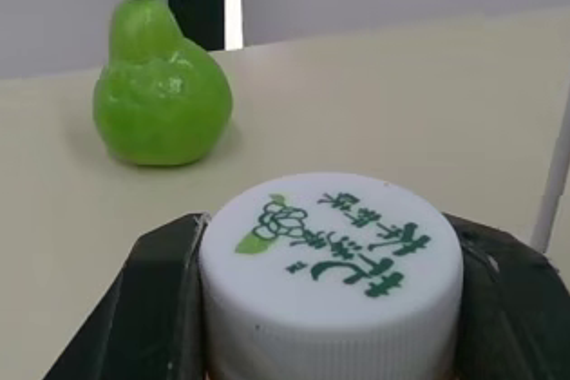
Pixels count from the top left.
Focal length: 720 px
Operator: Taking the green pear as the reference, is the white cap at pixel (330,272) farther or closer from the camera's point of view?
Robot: closer
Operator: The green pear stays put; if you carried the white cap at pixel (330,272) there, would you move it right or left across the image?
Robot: left
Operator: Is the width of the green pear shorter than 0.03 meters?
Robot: no
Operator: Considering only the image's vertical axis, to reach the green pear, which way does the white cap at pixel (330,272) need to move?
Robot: up
